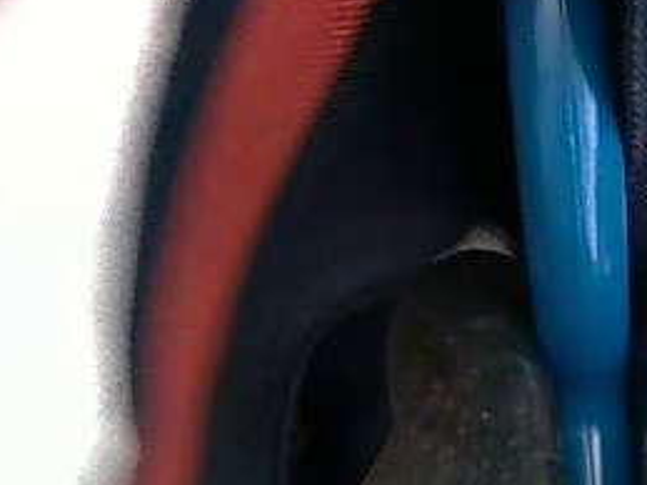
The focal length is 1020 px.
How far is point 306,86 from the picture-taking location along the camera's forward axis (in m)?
0.087

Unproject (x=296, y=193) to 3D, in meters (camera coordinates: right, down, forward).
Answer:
(-0.002, -0.004, 0.096)

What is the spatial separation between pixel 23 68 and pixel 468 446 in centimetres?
84.9

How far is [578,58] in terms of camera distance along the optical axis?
7.5 cm

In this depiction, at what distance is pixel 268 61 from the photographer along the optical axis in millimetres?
85

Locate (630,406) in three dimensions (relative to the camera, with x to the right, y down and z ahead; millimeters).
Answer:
(23, 12, 73)

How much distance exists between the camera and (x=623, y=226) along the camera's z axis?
76mm

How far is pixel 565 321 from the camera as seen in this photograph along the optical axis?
0.075 meters

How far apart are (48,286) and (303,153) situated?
738 mm

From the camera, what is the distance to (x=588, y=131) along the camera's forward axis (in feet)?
0.247

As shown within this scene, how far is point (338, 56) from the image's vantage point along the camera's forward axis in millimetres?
86

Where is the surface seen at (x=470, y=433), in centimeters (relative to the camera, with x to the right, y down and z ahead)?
(1.0, 1.3, 6.6)

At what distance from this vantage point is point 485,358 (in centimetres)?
7.4

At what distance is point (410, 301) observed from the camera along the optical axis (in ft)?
0.278
